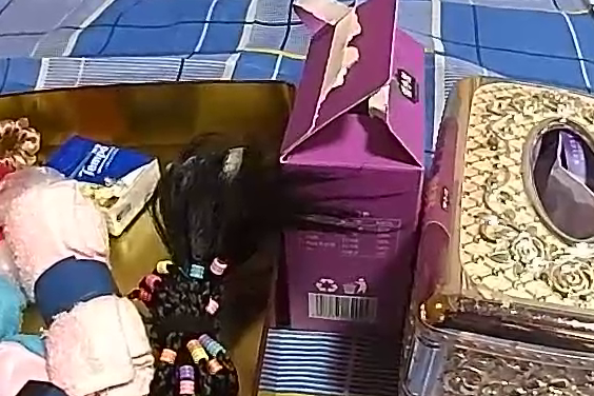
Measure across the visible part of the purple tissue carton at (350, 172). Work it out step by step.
Real size: about 16.2 cm
Edges: (348, 330), (354, 7)
Size in pixels = sqrt((354 - 348)^2 + (330 - 7)^2) = 323 px
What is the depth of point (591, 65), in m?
0.544
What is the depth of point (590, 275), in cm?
23.9
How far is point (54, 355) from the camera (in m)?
0.280
